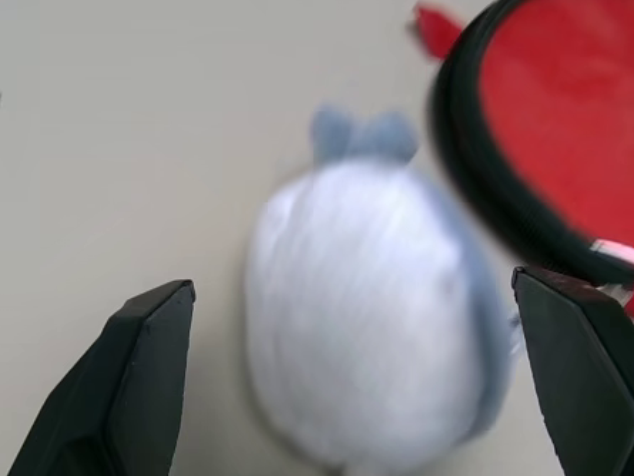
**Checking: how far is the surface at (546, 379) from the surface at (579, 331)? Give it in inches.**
0.6 inches

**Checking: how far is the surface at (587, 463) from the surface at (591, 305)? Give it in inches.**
1.1 inches

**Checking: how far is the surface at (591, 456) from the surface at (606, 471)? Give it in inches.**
0.2 inches

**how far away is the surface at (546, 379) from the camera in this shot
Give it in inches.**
4.3 inches

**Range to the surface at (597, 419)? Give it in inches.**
3.5 inches

